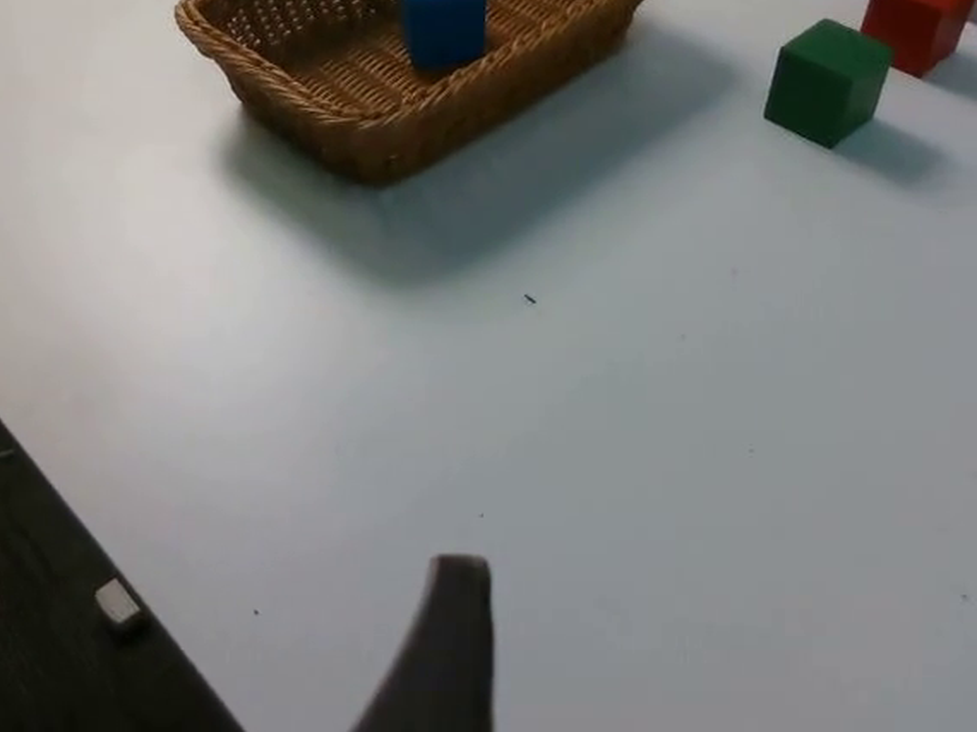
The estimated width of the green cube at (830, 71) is 6.5 cm.
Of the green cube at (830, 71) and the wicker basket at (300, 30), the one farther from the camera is the wicker basket.
